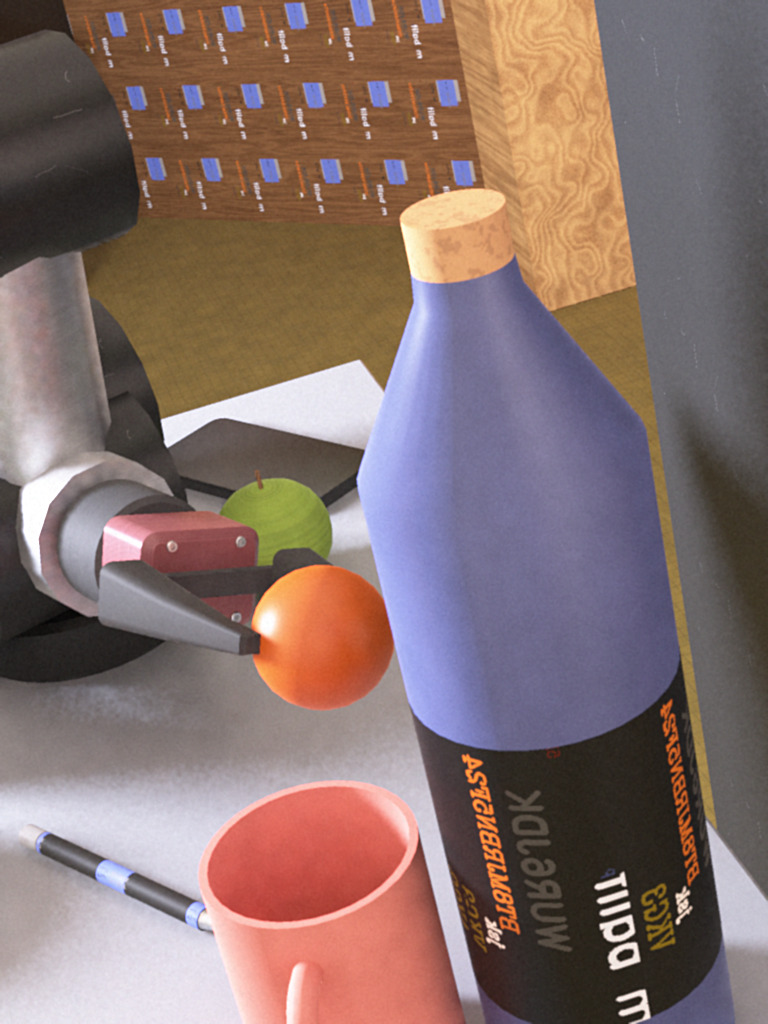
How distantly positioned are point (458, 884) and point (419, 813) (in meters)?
0.182

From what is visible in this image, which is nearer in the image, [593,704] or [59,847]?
[593,704]

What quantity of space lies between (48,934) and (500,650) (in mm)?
322

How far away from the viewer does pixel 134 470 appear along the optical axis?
86.9 cm

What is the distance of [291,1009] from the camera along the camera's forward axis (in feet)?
1.885

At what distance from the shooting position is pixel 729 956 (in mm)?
675

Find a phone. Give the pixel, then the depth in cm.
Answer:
[266,449], 111.9 cm

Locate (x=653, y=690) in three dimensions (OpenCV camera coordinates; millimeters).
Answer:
(82, 54, 556)

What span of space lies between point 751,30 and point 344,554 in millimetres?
353

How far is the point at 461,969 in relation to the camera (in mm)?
698

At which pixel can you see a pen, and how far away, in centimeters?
[117, 877], 77.6 centimeters

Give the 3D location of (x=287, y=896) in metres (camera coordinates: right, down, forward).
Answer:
(-0.035, 0.140, 0.665)

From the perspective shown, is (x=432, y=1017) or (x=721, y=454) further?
(x=721, y=454)

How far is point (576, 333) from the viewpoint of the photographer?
11.252 feet

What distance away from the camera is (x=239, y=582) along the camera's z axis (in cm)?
80.2

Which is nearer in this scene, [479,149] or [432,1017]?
[432,1017]

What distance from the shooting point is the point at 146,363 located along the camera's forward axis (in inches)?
147.12

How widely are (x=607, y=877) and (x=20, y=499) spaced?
1.320 feet

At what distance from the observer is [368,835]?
2.144 ft
